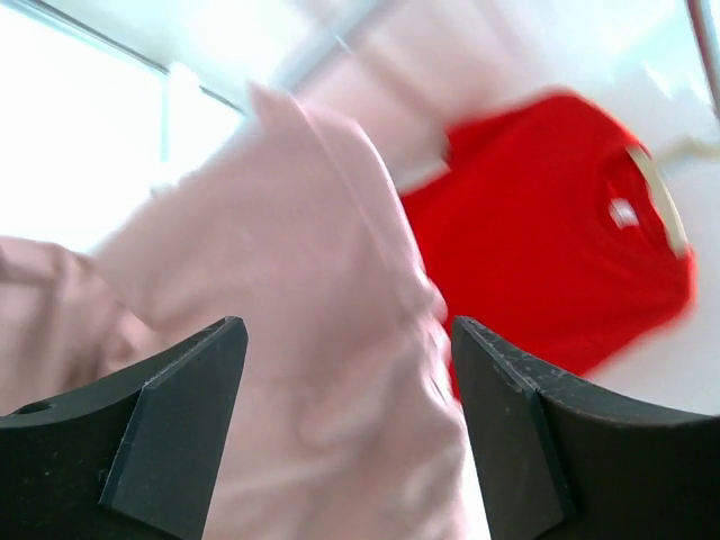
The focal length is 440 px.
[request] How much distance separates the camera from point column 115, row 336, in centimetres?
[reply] 35.1
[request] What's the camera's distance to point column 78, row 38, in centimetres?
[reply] 48.5
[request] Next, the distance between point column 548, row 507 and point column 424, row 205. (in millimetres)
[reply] 745
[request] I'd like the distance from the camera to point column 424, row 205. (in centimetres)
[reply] 79.5
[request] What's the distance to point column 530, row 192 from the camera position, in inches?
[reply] 27.0
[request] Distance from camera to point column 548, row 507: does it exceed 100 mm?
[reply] no
